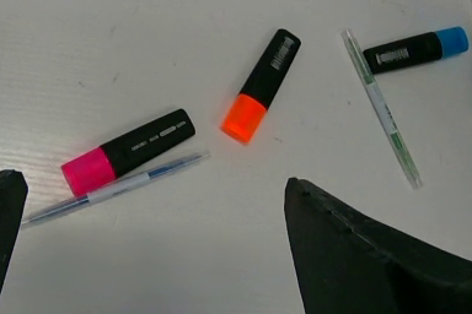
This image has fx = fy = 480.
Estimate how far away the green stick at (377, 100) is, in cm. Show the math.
True size ~ 15.1 cm
Edges: (345, 32), (417, 186)
Size in the image = sqrt((417 - 345)**2 + (186 - 32)**2) = 170 px
Depth = focal length * true size / size in the image = 480 * 15.1 / 170 = 42.6 cm
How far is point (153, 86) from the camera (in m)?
0.385
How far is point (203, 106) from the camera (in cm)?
39.1
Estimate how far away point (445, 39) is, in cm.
43.8
